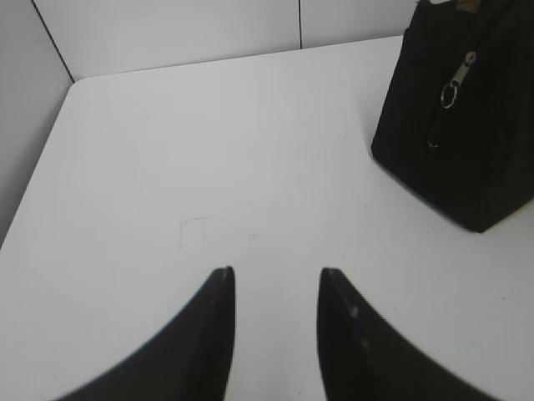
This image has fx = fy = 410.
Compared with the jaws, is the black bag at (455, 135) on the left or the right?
right
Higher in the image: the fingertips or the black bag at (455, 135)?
the black bag at (455, 135)
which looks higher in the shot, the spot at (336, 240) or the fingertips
the spot at (336, 240)
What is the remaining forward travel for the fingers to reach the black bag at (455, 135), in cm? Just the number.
27.2
